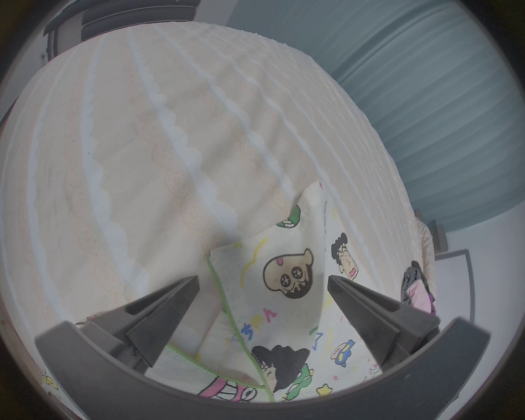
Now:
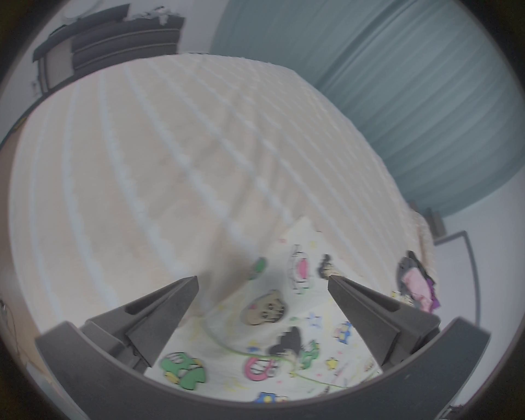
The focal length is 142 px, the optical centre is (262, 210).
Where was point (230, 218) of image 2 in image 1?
[200, 174]
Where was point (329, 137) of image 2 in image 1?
[342, 119]
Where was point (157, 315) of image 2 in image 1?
on the gripper
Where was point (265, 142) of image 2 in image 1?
[267, 99]
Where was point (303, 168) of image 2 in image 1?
[313, 137]
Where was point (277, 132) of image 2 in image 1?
[285, 95]
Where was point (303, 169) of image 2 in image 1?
[312, 138]
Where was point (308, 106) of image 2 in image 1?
[322, 86]
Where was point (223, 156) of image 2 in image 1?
[209, 101]
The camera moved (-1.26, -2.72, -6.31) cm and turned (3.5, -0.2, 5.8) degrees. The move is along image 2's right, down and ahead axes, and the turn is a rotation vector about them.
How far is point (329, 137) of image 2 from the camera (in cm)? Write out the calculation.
Match in image 1: (342, 119)
Lens distortion: too large to triangulate
Depth ≈ 42.5 cm
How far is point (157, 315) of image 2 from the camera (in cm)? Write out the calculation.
Match in image 1: it moves with the camera, so can't triangulate
Depth ≈ 4.6 cm
